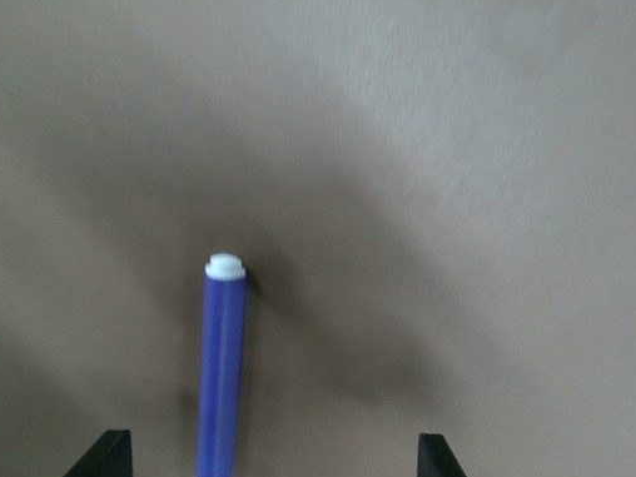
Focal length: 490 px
Between the point at 14,451 and the point at 323,33, the nearer to the camera turns out to be the point at 323,33.
The camera is separated from the purple pen at 220,393 by 0.185 m.
The distance from the camera to the point at 147,92 is 0.172 m.
The point at 14,451 and the purple pen at 220,393 sit about 0.105 m from each other.
